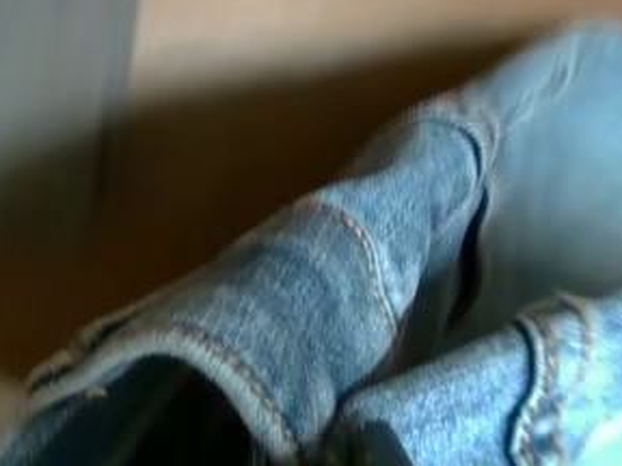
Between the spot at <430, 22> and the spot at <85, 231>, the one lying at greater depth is the spot at <430, 22>.
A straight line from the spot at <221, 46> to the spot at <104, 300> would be 11 cm long.
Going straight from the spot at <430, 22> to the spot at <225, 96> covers 10 cm.
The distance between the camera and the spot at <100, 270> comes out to 26 cm.
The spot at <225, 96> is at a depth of 27 cm.
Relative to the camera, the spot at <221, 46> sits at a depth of 27 cm.
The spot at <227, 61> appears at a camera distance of 27 cm.
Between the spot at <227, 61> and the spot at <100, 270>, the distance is 9 cm.
